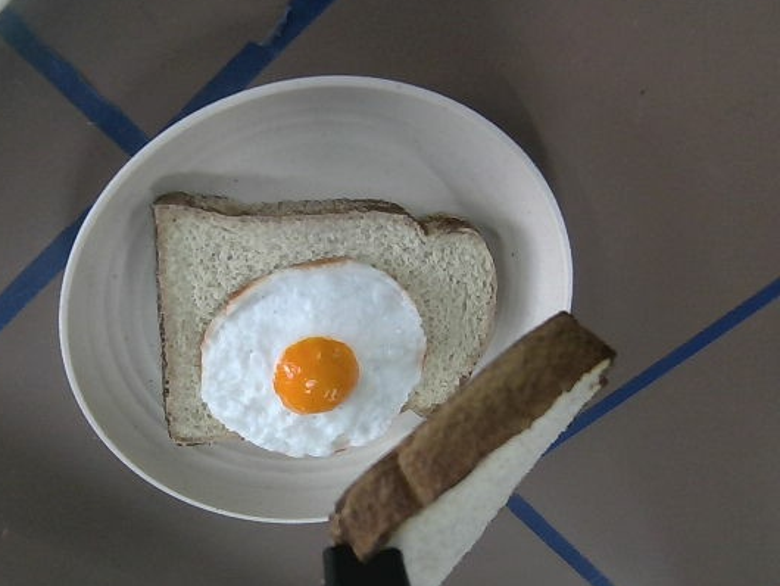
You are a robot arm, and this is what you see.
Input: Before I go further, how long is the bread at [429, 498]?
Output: I'd guess 6.9 centimetres.
